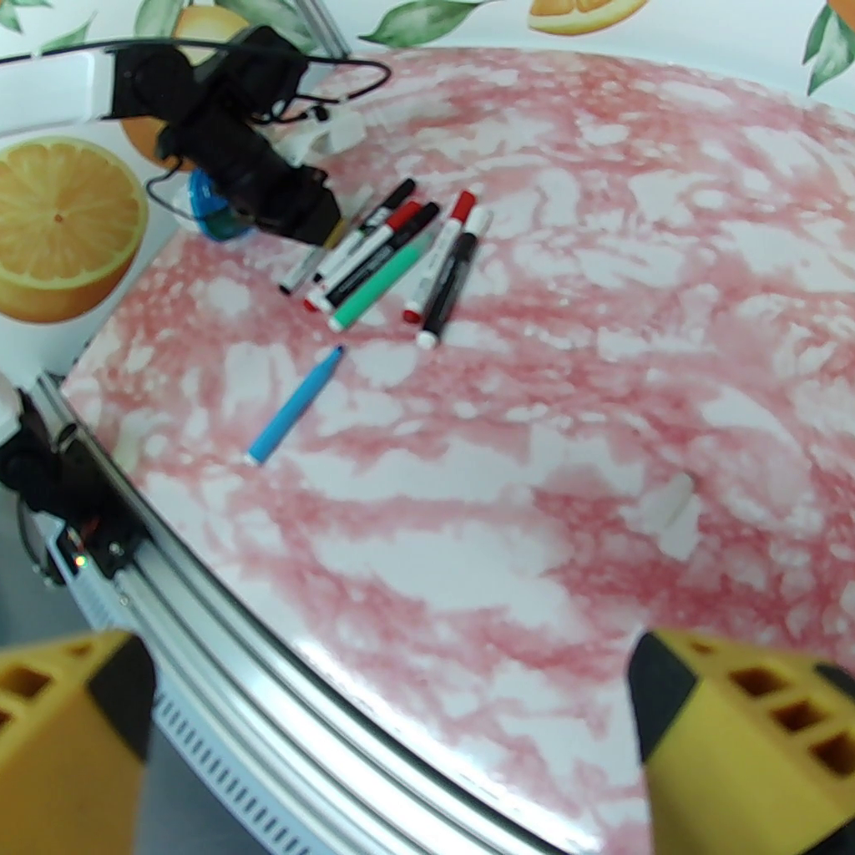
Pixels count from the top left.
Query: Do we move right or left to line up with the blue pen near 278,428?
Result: Left
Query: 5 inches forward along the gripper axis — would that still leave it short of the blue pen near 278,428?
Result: Yes
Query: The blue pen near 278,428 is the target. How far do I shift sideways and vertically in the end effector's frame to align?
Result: Left 3.7 inches, down 5.4 inches
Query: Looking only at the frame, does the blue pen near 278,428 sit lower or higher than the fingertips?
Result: Higher
